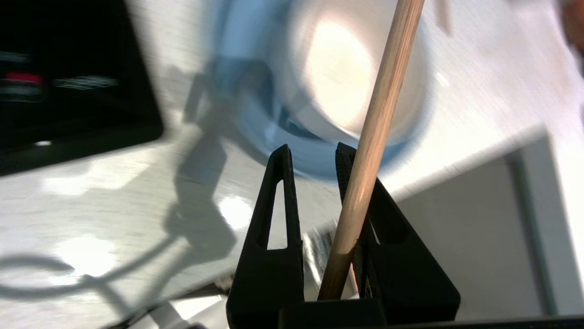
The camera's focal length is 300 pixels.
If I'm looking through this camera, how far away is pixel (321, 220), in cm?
24.7 cm.
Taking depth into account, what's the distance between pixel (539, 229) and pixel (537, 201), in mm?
51 mm.
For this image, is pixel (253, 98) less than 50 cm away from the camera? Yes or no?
Yes.
